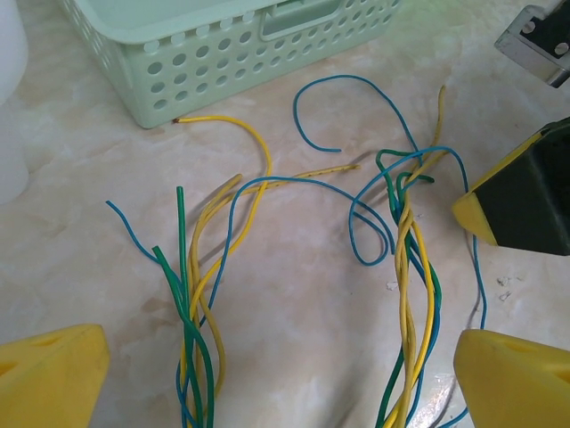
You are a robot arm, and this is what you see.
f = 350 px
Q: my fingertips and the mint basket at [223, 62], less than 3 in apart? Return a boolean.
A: False
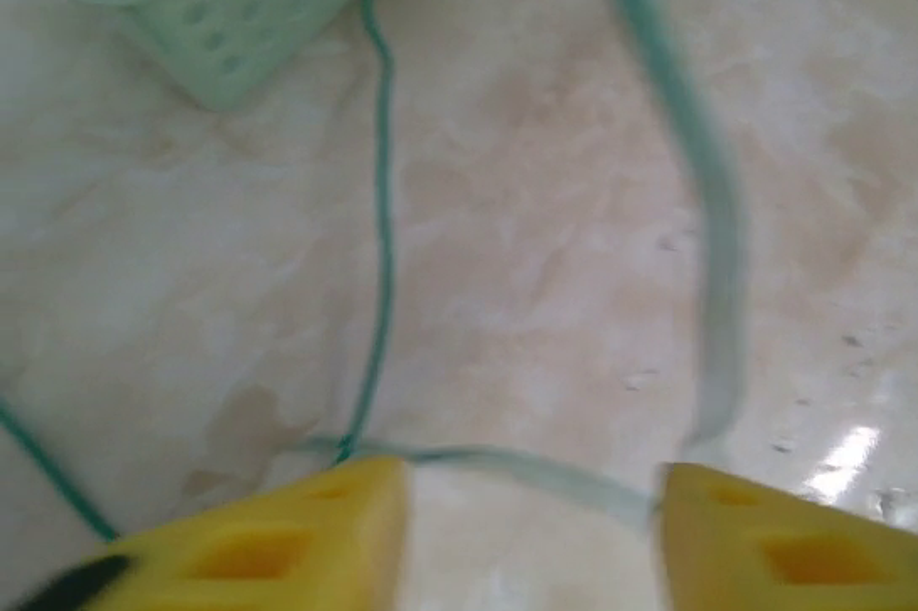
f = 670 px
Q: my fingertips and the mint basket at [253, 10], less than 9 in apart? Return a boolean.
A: True
